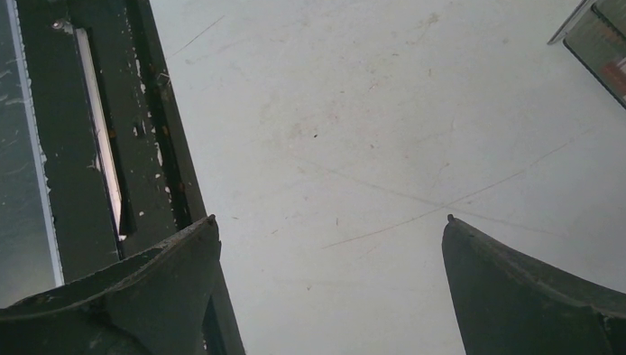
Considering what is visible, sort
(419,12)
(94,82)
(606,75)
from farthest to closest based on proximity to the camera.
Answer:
(94,82)
(419,12)
(606,75)

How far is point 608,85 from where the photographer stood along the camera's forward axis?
0.327 meters

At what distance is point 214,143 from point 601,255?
1.179ft

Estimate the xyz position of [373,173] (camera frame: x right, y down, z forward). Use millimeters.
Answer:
(56, -3, 354)

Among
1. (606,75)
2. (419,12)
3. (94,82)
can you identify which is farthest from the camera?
(94,82)

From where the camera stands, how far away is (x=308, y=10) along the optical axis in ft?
1.296

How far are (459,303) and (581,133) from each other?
0.291 m

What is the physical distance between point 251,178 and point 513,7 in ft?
0.982

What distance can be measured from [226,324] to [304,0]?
32.3 centimetres

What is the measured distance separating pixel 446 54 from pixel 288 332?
0.294 metres

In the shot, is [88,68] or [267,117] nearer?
[267,117]

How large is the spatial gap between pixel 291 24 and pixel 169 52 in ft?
0.429

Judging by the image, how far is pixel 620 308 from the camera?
6.3 centimetres

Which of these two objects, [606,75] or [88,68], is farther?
[88,68]

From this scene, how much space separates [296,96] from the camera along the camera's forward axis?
1.247 ft

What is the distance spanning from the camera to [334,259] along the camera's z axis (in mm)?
346

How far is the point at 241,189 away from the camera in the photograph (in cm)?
37.1

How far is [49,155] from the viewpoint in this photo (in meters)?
0.403

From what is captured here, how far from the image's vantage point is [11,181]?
406 mm

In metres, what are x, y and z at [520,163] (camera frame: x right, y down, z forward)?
(0.184, -0.012, 0.335)

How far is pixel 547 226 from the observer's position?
1.054ft

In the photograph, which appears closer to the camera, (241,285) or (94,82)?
(241,285)

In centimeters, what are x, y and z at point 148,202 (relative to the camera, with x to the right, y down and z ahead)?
(-15.7, 2.4, 38.0)
